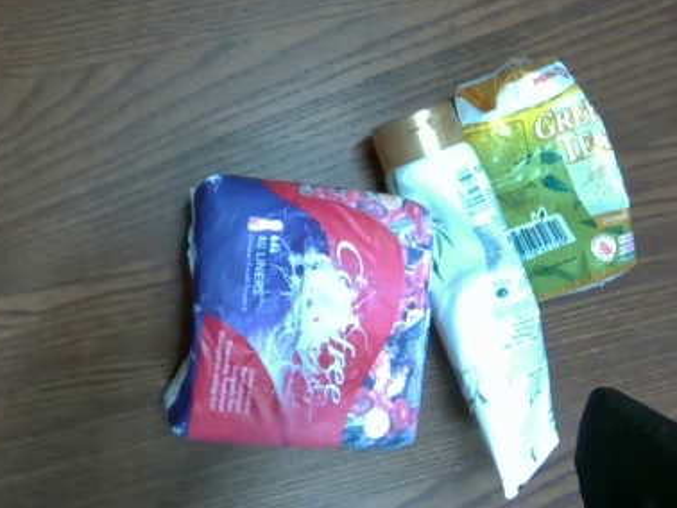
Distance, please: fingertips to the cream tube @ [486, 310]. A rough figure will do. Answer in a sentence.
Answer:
Measured at the fingertips, my distance to the cream tube @ [486, 310] is 25 cm.
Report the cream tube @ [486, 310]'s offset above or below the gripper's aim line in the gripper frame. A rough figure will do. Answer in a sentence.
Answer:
The gripper's vertical error to the cream tube @ [486, 310], expressed in its own frame, is 11 cm down.
